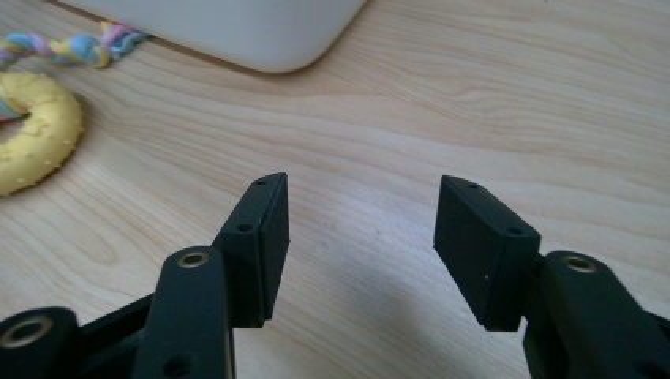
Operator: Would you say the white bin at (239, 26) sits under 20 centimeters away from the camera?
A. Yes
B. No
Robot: A
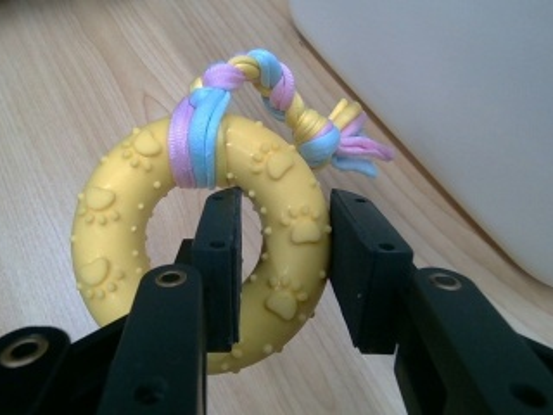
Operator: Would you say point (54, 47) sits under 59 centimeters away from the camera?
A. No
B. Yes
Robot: B
